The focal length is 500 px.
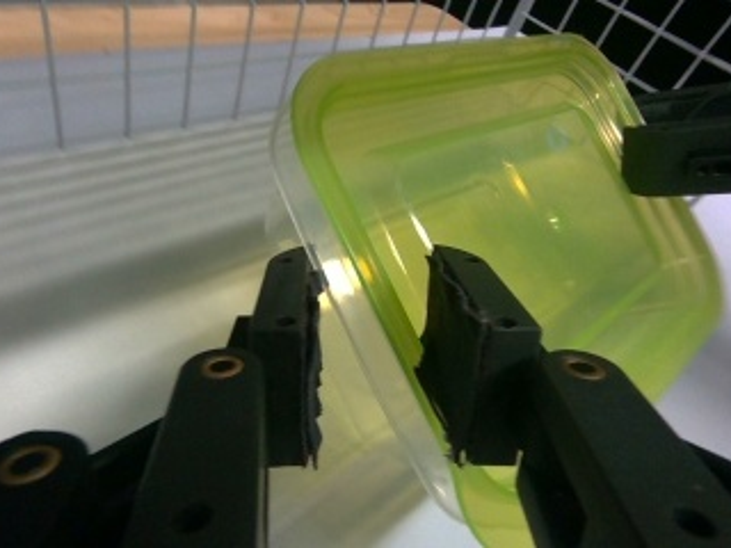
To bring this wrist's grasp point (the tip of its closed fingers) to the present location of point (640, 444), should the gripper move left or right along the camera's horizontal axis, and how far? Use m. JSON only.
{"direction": "right", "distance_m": 0.030}

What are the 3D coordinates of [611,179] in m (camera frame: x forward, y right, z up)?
(0.194, 0.092, 0.036)

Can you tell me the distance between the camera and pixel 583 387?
6.7 cm

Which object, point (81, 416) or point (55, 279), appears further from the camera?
point (55, 279)

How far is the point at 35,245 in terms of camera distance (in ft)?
0.48

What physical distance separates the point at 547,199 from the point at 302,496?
0.13 meters

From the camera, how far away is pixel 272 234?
18.5 cm

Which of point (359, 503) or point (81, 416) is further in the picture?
point (359, 503)

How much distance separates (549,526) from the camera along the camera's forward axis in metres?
0.07

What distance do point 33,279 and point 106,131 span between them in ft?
0.26

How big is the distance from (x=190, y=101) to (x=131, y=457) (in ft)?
0.66

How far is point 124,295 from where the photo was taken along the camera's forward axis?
5.78 inches

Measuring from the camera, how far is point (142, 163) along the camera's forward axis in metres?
0.19

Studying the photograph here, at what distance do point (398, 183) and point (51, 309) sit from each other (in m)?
0.10

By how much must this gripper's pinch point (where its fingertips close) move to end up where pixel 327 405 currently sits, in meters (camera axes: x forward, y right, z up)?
(0.033, -0.012, -0.031)

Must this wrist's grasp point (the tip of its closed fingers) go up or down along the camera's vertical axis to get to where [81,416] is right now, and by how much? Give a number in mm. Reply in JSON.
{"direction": "down", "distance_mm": 29}

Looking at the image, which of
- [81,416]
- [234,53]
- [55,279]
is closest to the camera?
[81,416]

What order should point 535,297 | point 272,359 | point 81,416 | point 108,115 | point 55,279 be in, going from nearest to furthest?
point 272,359
point 81,416
point 55,279
point 535,297
point 108,115

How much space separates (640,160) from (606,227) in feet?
0.09

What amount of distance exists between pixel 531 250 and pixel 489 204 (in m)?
0.02

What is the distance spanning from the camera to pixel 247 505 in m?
0.05

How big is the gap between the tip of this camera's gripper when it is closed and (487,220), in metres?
0.07

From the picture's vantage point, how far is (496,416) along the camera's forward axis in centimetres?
7.7

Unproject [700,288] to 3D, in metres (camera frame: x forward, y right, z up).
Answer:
(0.197, 0.126, -0.006)

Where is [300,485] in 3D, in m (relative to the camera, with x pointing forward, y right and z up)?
(0.129, -0.017, -0.056)

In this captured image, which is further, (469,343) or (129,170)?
(129,170)

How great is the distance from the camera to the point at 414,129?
5.83 inches
